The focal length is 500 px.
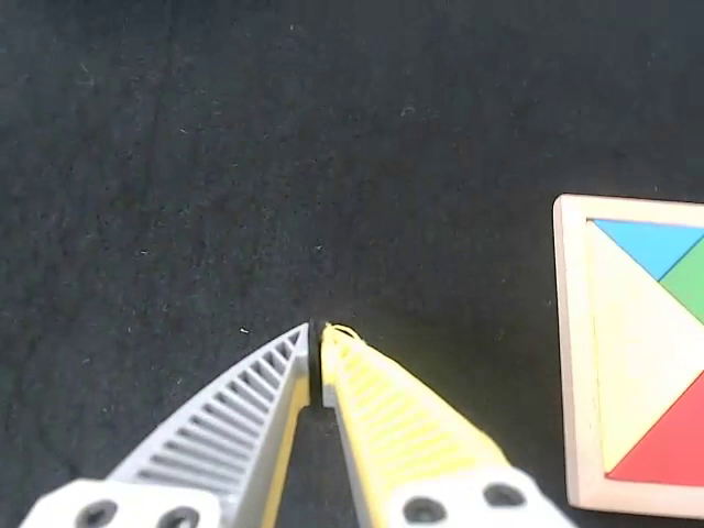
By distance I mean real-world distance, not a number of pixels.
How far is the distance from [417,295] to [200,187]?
10.4 cm

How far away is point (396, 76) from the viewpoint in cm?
23.6

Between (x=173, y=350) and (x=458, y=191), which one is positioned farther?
(x=458, y=191)

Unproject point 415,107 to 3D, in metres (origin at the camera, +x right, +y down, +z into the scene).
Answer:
(0.034, -0.070, 0.231)

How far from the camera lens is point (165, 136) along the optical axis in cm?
22.5

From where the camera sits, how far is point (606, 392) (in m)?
0.189

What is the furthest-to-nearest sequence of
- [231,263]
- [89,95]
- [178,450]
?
[89,95]
[231,263]
[178,450]

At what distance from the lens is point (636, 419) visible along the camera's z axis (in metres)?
0.186

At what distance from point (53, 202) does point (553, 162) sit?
0.218 meters

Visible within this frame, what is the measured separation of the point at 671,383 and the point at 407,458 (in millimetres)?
155

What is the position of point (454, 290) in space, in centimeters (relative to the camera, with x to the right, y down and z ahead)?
(4.7, 1.3, 20.4)

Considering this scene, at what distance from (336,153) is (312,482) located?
0.135m

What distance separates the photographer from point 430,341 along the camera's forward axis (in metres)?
0.198

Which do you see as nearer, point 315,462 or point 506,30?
point 315,462

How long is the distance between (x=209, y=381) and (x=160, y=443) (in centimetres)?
11.0

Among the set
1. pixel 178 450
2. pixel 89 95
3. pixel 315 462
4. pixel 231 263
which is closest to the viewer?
pixel 178 450

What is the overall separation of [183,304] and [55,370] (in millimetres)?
53

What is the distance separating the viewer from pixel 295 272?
206 millimetres

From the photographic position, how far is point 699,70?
0.775 ft

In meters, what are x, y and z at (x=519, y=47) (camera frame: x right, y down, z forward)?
(0.086, -0.101, 0.241)

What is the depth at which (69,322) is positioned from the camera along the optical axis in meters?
0.199

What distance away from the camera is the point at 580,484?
0.579 ft

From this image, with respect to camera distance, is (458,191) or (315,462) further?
(458,191)
